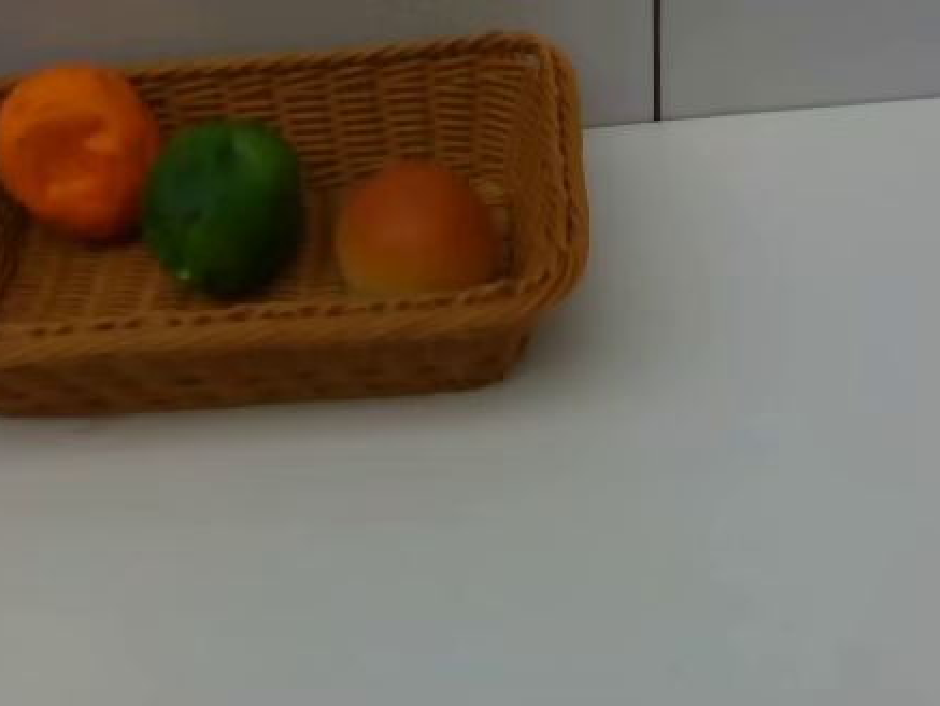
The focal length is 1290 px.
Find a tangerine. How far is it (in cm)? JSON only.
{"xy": [76, 145], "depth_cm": 56.2}
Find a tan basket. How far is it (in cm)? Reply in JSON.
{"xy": [205, 354], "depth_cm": 48.3}
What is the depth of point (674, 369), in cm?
53.2
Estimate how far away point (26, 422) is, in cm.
55.0
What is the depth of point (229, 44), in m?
0.605
